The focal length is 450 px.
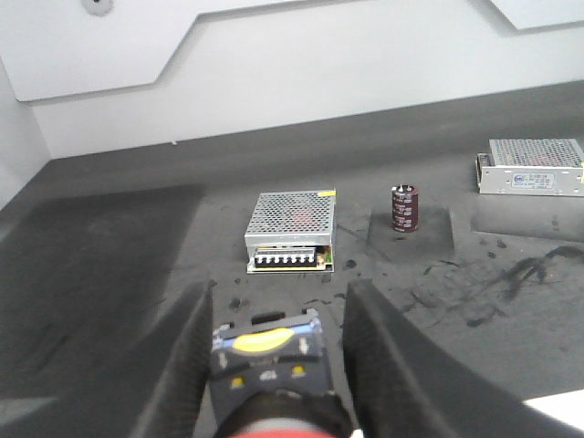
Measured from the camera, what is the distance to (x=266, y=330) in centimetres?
10.8

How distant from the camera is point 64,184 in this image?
0.82 metres

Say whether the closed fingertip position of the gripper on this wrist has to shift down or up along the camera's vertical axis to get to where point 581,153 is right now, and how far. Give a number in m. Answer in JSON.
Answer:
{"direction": "up", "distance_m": 0.089}

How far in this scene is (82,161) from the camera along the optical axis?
92.9cm

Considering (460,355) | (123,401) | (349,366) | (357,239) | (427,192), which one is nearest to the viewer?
(123,401)

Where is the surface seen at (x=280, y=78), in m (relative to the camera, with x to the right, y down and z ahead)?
(0.000, -0.250, 0.935)

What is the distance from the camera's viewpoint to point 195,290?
0.367 feet

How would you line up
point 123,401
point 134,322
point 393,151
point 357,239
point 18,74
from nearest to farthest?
point 123,401
point 134,322
point 357,239
point 393,151
point 18,74

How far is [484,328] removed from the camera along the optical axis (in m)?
0.39

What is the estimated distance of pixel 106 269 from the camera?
0.55 m

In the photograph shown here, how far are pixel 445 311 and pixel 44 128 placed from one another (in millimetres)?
858

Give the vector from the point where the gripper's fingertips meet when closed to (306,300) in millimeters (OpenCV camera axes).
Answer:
(25, 71, 332)

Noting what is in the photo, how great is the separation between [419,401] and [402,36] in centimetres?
95.4

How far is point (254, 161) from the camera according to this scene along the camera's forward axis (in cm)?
81.0

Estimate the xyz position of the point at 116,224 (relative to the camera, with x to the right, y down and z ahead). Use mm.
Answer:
(-238, 36, 659)

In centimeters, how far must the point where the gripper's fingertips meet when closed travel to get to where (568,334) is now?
35.8

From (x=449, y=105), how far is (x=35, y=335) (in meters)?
0.85

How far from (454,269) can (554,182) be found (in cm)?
21.0

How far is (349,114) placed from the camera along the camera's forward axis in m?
0.99

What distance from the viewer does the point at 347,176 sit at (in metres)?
0.70

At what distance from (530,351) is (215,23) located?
2.483 feet

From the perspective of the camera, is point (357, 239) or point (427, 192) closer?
point (357, 239)

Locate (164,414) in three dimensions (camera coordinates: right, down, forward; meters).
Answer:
(-0.018, 0.033, 0.069)

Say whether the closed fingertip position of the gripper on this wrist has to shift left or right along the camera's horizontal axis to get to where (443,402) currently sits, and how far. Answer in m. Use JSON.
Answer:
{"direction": "right", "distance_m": 0.024}

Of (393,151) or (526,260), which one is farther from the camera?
(393,151)

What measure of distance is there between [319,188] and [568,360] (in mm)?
392

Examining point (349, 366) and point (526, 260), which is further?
point (526, 260)
